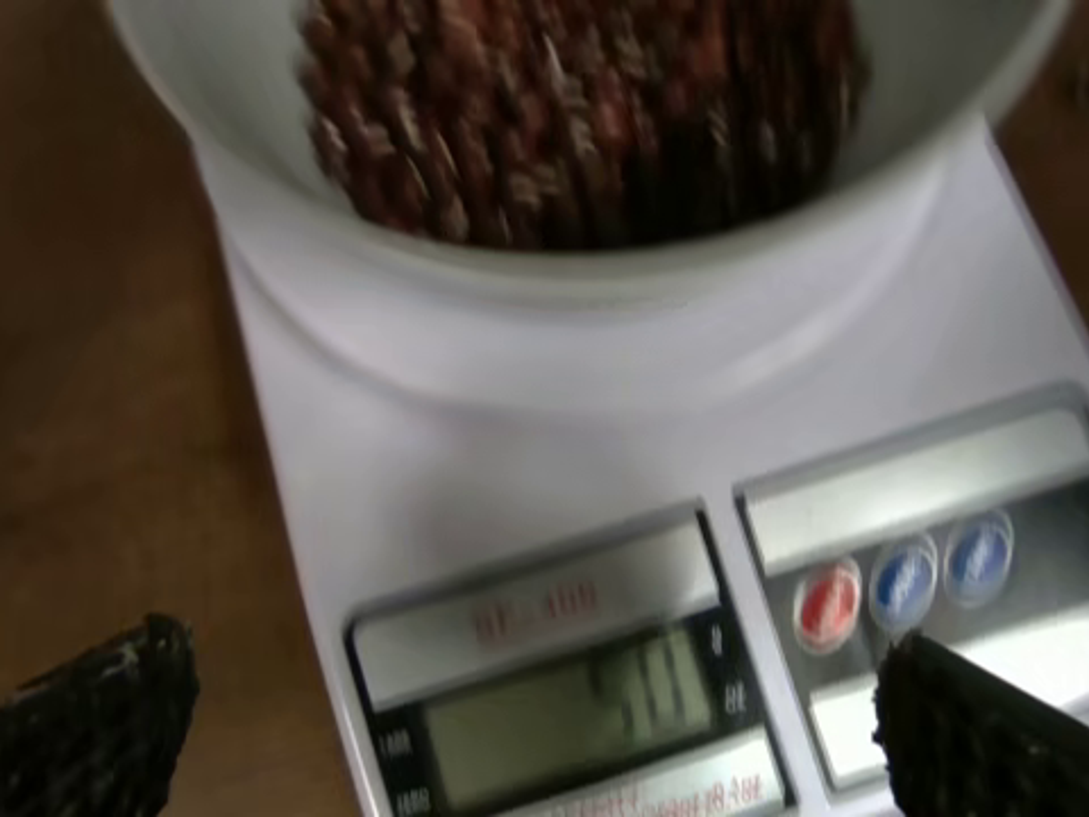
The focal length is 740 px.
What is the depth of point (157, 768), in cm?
8.6
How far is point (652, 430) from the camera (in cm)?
13.5
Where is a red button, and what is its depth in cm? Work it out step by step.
Location: (829, 593)
Edges: (828, 568), (828, 652)
Size in the image = 652 - 568 = 84 px
Real size ~ 1.5 cm
Depth = focal length * real size / size in the image = 740 * 1.5 / 84 = 13.2 cm
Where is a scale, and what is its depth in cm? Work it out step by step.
Location: (631, 536)
Edges: (277, 479), (1040, 243)
Size in the image = sqrt((1040 - 277)**2 + (479 - 243)**2) = 799 px
Real size ~ 15.3 cm
Depth = focal length * real size / size in the image = 740 * 15.3 / 799 = 14.2 cm
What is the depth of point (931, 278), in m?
0.139
